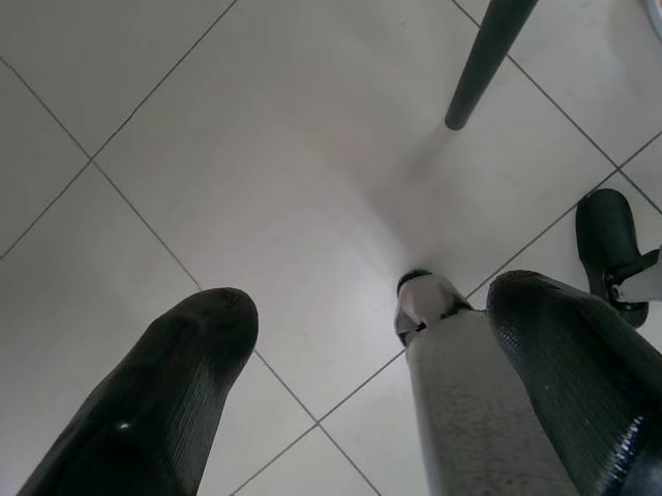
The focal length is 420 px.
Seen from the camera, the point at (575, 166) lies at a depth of 0.579 m.
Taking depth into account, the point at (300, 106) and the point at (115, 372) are 0.591 m apart.
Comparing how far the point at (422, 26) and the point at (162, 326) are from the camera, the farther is the point at (422, 26).
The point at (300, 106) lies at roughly 0.611 m from the camera.
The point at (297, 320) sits 0.639 m from the camera.
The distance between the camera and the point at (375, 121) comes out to 0.597 m.
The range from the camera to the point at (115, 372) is 0.064 m.
